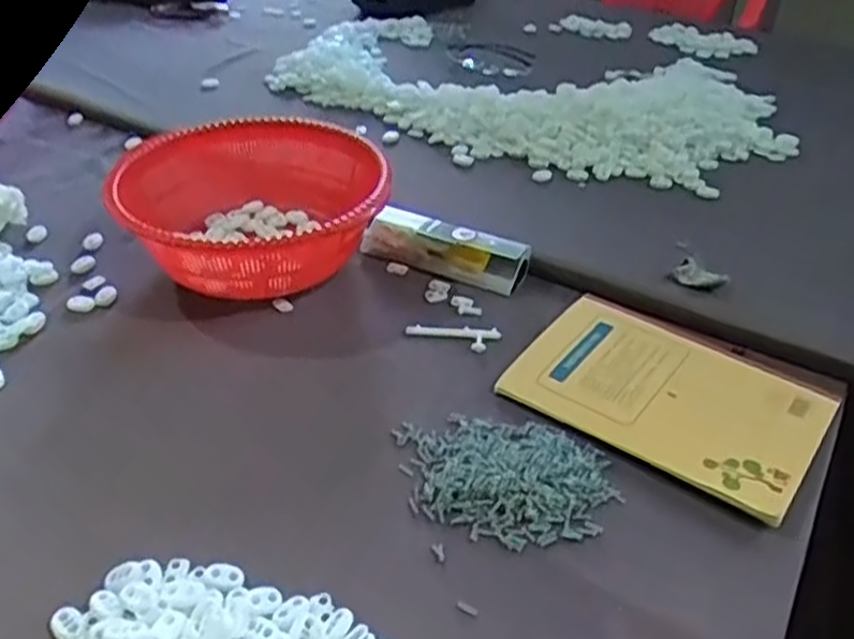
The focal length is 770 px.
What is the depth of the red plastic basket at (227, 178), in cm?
68.4
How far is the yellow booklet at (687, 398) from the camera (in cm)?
55.8
